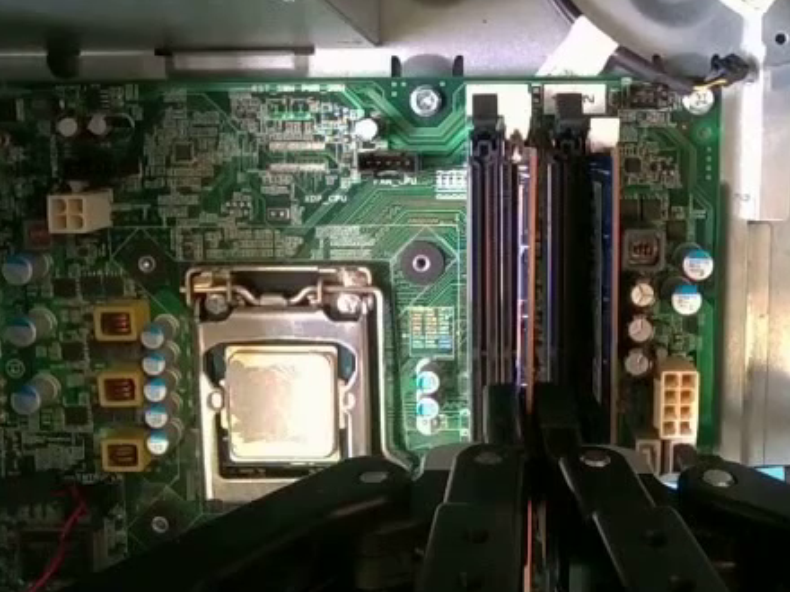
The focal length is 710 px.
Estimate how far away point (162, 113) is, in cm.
18.9
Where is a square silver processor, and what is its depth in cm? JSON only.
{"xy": [280, 390], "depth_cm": 19.1}
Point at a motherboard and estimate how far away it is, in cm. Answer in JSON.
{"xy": [182, 293], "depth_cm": 19.2}
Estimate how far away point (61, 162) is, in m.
0.189
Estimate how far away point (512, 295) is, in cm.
17.0
